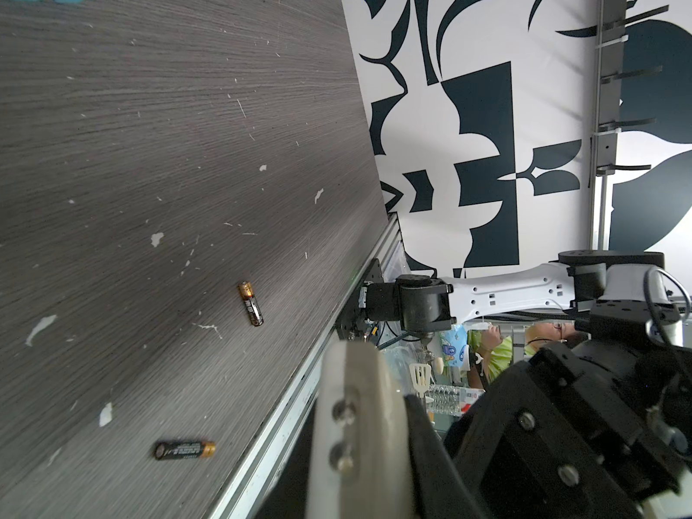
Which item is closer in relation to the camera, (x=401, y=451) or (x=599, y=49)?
(x=401, y=451)

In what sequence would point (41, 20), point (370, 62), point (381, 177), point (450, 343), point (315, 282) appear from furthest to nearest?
point (450, 343)
point (381, 177)
point (370, 62)
point (315, 282)
point (41, 20)

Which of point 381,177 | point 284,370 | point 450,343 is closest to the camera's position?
point 284,370

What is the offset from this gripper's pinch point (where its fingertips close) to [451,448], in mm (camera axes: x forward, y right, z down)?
(61, 52, 47)

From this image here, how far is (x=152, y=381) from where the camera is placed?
21.0 centimetres

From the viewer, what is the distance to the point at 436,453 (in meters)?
0.072

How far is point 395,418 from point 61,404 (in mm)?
197

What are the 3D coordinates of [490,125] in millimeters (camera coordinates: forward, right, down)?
(588, 308, -266)

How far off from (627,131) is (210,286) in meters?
0.733

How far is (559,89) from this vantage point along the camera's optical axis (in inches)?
20.45

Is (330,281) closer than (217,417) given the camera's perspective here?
No

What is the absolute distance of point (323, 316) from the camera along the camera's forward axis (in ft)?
1.359

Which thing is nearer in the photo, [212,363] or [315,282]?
[212,363]

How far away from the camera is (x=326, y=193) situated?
442mm

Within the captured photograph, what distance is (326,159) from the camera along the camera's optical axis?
44.9 centimetres

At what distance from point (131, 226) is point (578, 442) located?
27.1 centimetres

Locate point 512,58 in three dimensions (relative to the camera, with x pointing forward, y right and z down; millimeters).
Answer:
(526, 321, -362)

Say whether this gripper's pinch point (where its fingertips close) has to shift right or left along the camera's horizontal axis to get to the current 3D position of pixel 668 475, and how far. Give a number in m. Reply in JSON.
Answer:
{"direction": "right", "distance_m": 0.120}

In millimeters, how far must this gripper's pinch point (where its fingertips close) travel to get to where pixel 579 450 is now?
98

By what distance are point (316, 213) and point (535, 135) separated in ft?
1.610

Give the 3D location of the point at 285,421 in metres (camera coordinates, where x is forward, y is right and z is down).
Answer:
(0.326, -0.064, 0.163)

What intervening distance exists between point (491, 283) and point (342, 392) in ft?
1.378

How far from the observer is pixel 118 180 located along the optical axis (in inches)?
7.77

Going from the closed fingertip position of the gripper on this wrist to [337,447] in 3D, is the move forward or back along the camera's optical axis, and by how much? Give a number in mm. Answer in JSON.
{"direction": "back", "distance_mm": 33}

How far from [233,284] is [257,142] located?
0.145 metres

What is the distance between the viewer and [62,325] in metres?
0.171

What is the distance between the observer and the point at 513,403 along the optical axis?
0.428ft
